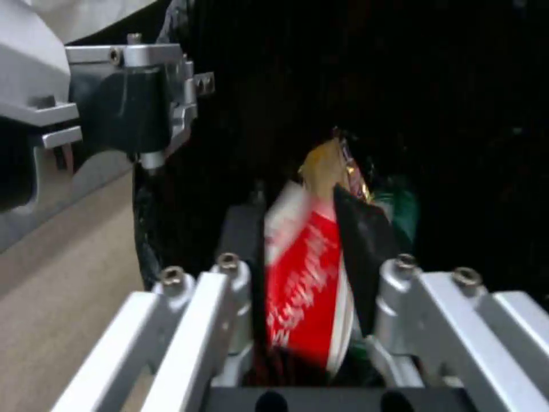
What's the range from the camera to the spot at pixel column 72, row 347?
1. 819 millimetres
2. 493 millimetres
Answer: 2.
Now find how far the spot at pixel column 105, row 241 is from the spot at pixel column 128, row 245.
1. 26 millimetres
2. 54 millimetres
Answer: 2.
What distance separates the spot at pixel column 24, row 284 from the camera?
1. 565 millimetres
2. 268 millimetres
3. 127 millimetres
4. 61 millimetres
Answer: 1.
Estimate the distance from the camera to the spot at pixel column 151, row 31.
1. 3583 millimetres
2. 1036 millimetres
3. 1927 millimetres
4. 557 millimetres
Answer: 4.
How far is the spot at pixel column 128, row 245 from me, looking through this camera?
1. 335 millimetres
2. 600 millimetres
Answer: 2.
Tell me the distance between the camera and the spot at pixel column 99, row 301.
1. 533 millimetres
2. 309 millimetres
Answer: 1.
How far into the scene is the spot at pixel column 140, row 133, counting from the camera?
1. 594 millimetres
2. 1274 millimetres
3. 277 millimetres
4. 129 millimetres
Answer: 4.
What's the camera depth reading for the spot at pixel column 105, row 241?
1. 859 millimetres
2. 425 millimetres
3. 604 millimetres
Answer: 3.
